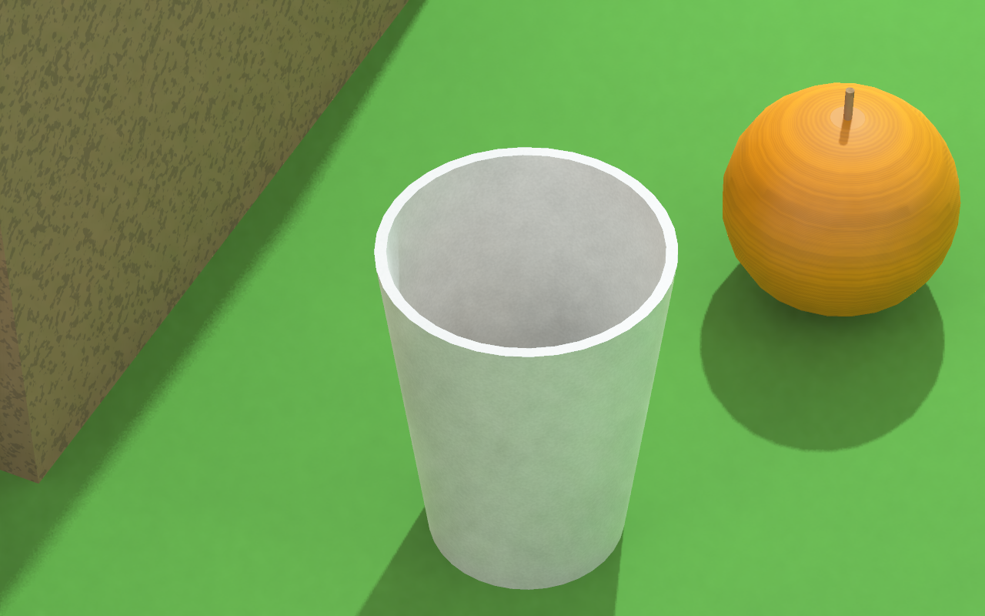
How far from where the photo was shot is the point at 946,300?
1.001 meters

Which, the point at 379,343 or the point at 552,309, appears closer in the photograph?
the point at 552,309

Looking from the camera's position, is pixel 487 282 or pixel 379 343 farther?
pixel 379 343

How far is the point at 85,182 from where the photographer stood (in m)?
0.922

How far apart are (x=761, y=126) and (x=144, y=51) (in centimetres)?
17.7

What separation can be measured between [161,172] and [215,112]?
32mm

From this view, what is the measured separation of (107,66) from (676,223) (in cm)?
19.7

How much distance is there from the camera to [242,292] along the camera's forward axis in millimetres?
1006

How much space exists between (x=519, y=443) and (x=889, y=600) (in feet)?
0.389

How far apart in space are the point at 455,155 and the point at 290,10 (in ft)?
0.235

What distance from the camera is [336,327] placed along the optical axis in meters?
0.995

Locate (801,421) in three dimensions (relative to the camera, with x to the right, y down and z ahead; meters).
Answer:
(0.087, 0.032, 0.967)

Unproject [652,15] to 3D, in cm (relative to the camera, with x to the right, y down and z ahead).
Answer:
(5.1, -9.3, 109.4)

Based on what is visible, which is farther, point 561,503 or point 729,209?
point 729,209

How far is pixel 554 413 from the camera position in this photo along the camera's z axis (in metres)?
0.864

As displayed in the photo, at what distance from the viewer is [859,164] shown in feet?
3.133

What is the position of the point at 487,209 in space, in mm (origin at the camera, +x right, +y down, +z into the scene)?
(-1, -26, 907)

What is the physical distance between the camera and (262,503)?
94.7cm

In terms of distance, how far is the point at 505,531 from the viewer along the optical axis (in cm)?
90.4

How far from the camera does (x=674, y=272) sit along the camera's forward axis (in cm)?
86.6

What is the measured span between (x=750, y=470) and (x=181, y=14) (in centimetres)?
20.1
